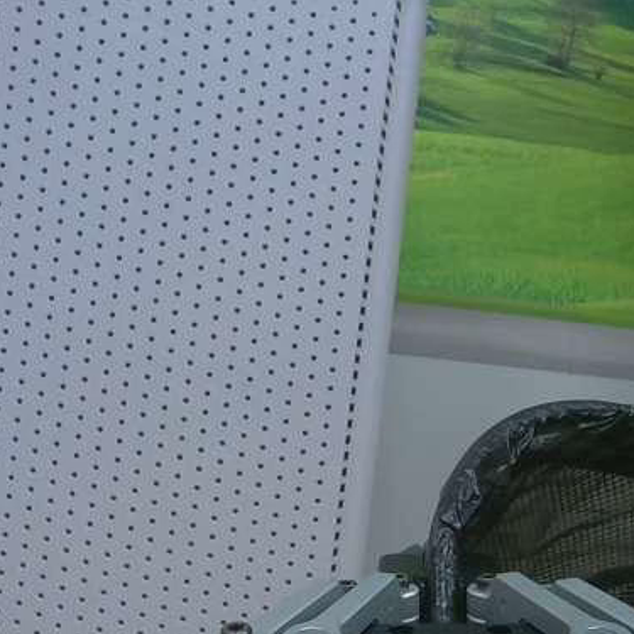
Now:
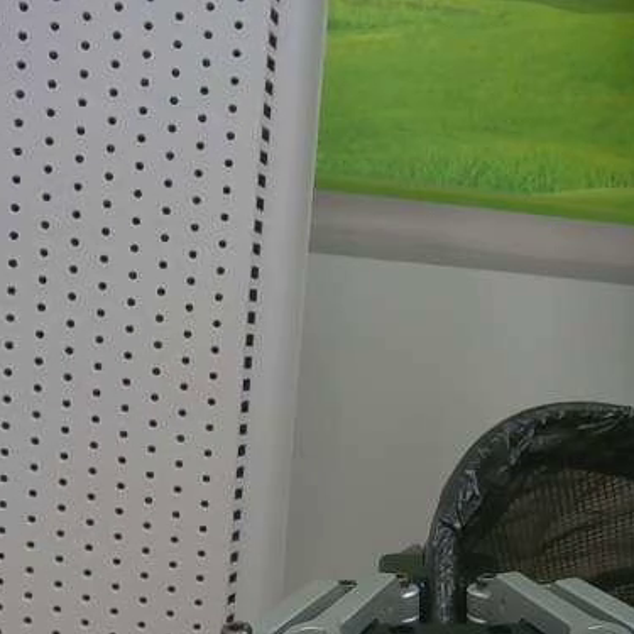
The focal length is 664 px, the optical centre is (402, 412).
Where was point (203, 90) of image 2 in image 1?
[323, 281]
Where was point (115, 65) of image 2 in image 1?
[264, 265]
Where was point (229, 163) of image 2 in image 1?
[338, 330]
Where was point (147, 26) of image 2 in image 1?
[287, 239]
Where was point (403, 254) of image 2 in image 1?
[454, 354]
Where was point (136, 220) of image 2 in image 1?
[272, 370]
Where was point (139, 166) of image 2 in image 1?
[276, 333]
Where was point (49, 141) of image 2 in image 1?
[217, 316]
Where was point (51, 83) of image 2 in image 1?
[221, 278]
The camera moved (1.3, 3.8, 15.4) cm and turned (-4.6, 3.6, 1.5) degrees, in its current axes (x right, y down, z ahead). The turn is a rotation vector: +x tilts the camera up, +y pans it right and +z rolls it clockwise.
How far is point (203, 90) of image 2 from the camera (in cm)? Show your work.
In image 1: (323, 281)
Lens distortion: small
With the camera's turn undone = (323, 281) rotated by (4.6, -3.6, -1.5) degrees = (274, 226)
Shift in y = 226 - 90 = 136 px
Pixels from centre = 226 - 412 = -186 px
Depth = (focal length × move down - pixels from centre × move ahead) / shift = (664 × 3.8 - (-186) × 15.4) / 136 = (2523.2 - (-2864.4)) / 136 = 5387.6 / 136 = 39.6 cm
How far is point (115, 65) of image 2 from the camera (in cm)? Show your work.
In image 1: (264, 265)
Lens distortion: small
With the camera's turn undone = (264, 265) rotated by (4.6, -3.6, -1.5) degrees = (212, 210)
Shift in y = 210 - 65 = 145 px
Pixels from centre = 210 - 412 = -202 px
Depth = (focal length × move down - pixels from centre × move ahead) / shift = (664 × 3.8 - (-202) × 15.4) / 145 = (2523.2 - (-3110.8)) / 145 = 5634 / 145 = 38.9 cm
